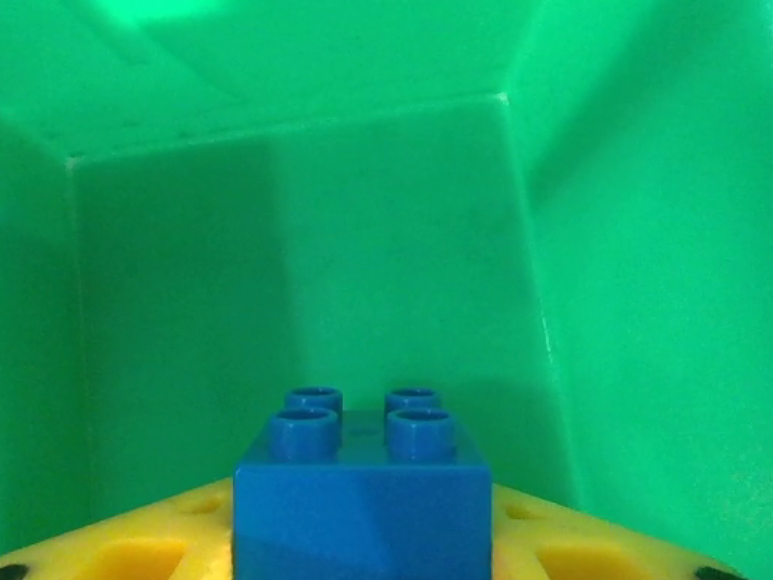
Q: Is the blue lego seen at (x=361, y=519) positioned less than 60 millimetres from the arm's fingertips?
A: yes
